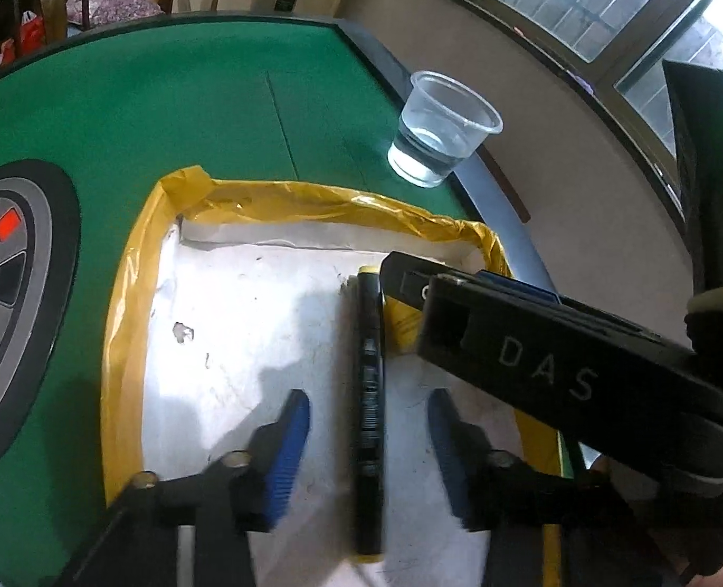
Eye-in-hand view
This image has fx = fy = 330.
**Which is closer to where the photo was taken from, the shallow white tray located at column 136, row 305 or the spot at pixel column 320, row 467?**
The shallow white tray located at column 136, row 305.

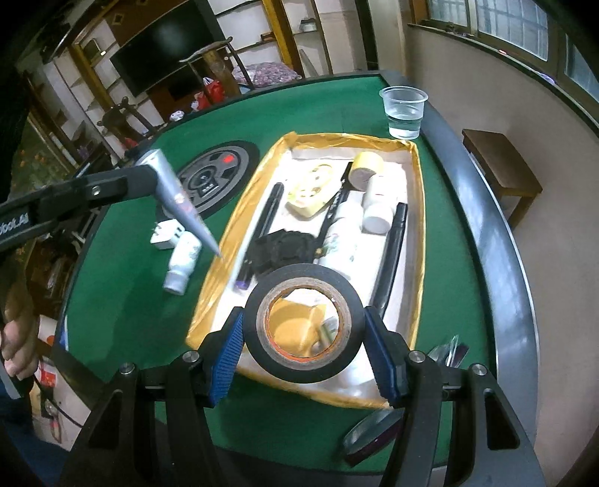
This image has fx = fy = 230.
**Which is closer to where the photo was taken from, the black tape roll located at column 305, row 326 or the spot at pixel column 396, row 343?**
The spot at pixel column 396, row 343.

